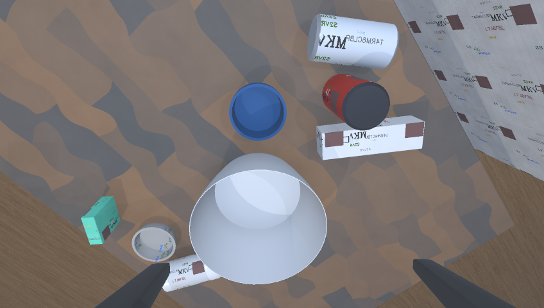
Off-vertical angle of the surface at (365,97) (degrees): 90°
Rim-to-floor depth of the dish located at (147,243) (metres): 0.019 meters
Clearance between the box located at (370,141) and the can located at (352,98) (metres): 0.021 meters
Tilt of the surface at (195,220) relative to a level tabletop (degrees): 82°
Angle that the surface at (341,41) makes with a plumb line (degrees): 88°
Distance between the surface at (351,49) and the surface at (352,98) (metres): 0.084 meters
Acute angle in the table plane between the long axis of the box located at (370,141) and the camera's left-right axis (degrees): 6°
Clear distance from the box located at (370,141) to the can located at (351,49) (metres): 0.091 meters
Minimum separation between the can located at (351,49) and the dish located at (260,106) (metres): 0.069 meters
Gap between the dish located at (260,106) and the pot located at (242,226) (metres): 0.028 meters
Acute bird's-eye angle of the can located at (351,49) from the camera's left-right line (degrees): 7°
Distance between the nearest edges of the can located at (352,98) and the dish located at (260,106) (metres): 0.067 meters
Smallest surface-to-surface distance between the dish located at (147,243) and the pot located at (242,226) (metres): 0.097 meters
